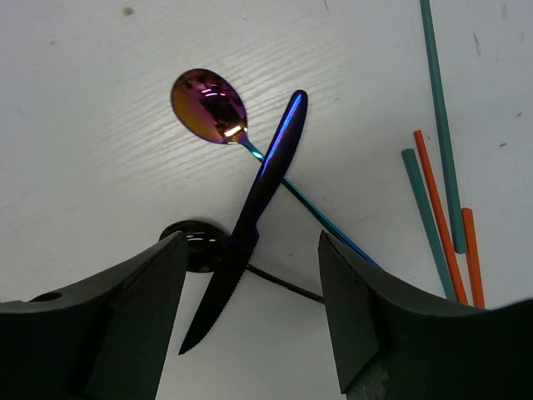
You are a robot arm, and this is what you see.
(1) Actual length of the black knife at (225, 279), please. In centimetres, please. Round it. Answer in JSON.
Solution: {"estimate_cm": 20}
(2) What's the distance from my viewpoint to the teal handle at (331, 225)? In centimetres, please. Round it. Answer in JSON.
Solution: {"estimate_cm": 24}
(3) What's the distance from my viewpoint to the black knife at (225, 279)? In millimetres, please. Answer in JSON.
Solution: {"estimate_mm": 241}
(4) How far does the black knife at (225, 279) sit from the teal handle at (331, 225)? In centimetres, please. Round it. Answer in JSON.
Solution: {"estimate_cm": 9}
